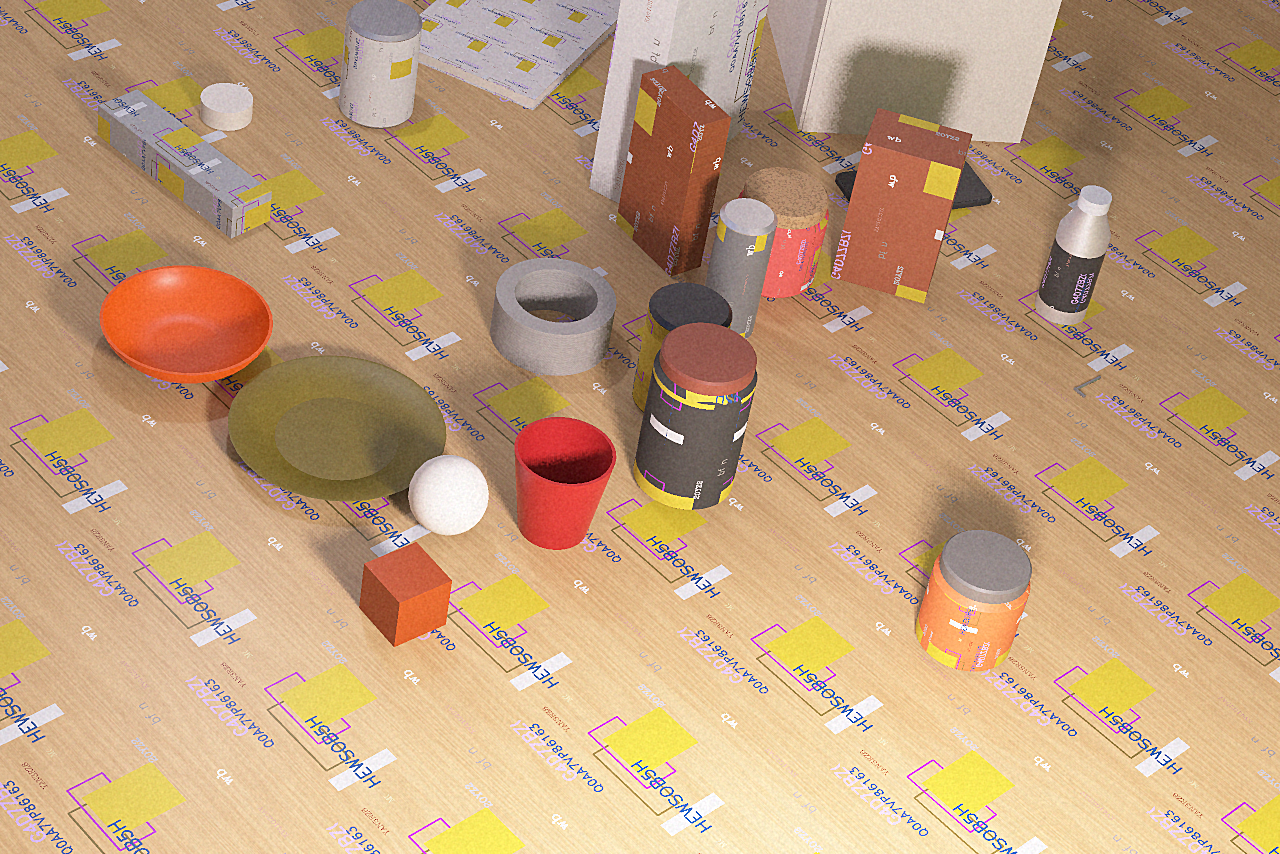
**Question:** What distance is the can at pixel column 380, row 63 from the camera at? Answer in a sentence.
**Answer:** Seen from the camera, the can at pixel column 380, row 63 lies at a depth of 2.62 m.

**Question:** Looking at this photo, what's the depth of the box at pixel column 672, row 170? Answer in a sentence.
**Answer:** The camera sees the box at pixel column 672, row 170 at a depth of 2.51 m.

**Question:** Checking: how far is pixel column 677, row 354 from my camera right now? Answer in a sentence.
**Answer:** Seen from the camera, pixel column 677, row 354 lies at a depth of 2.25 m.

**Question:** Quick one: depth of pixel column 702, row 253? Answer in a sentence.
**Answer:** From the lens, pixel column 702, row 253 is about 2.58 m away.

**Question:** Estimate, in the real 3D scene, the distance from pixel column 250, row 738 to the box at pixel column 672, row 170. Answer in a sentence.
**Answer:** As the crow flies, pixel column 250, row 738 to the box at pixel column 672, row 170 is 0.73 m.

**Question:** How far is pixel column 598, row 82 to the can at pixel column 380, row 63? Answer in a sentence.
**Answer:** The vector from pixel column 598, row 82 to the can at pixel column 380, row 63 has a length of 0.27 m.

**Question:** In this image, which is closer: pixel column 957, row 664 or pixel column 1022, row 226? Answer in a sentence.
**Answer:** Comparing pixel column 957, row 664 with pixel column 1022, row 226, the nearer to the camera is pixel column 957, row 664.

